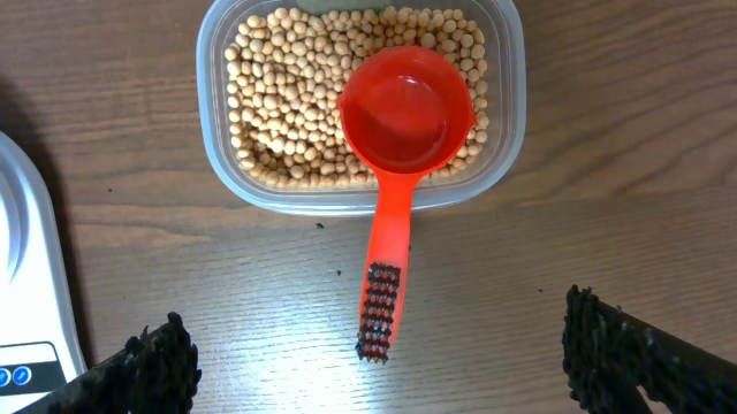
Need the left-right offset of the scoop wrt the fingertips. Answer: Right: 2.2 cm
Up or down from the gripper's aim in the wrist cam: how far to the scoop? Answer: Up: 3.2 cm
How far past the fingertips, in the pointing direction, is the scoop? Answer: Approximately 12.4 cm
